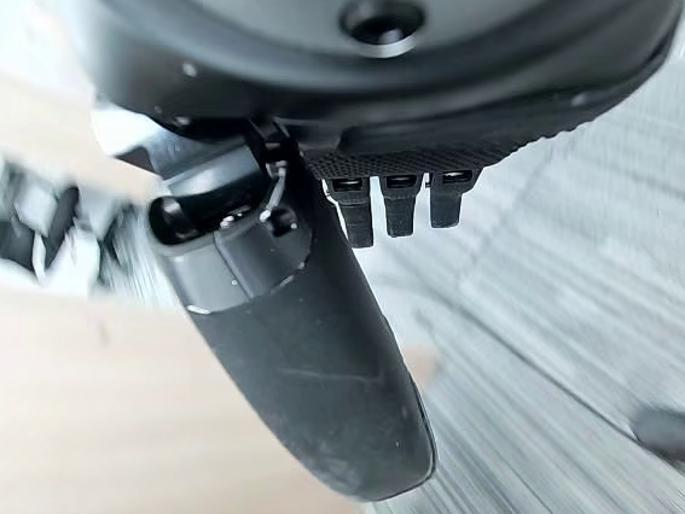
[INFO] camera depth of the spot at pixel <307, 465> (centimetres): 8
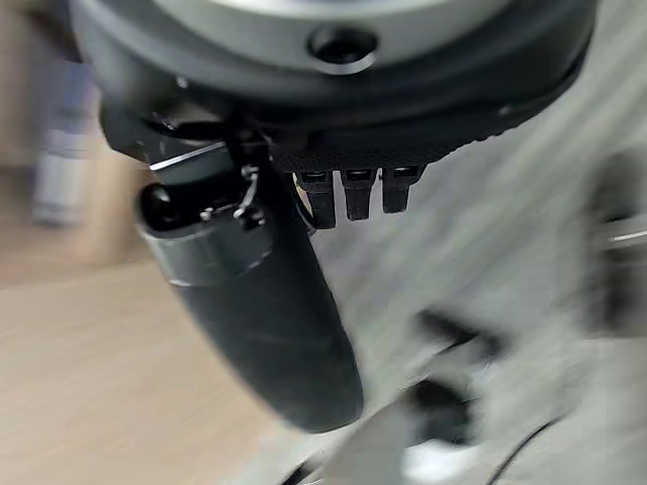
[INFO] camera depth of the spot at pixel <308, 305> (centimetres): 7
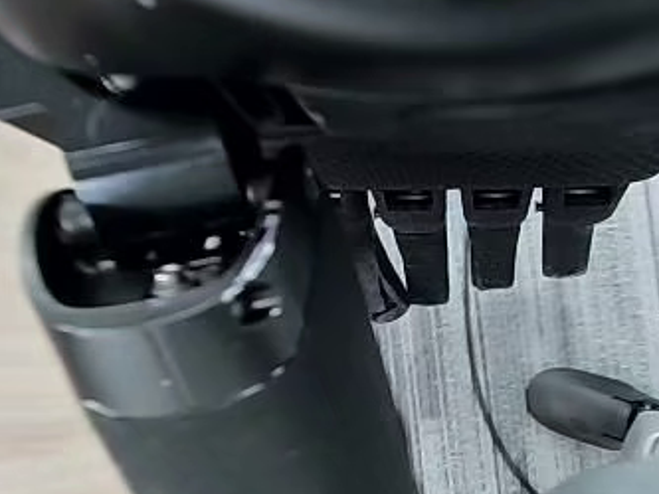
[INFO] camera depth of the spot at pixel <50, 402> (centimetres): 52
